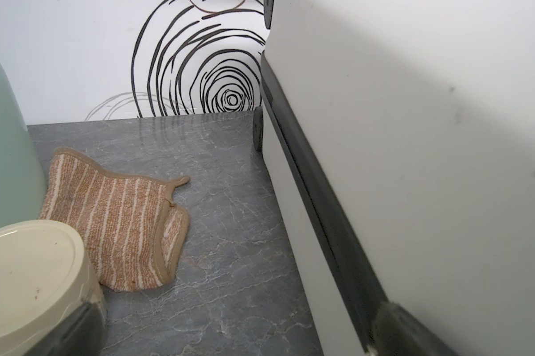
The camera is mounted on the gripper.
teleop check: sideways distance from claw to the striped cloth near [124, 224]? Tell me briefly.
About 10.6cm left, I think.
How far are the fingers' ends from the cream-lidded jar? Answer in a sentence.
Distance is 15.3cm.
How far must the end effector move forward until its tips are level with the striped cloth? Tell me briefly.
Something like 16.0cm.
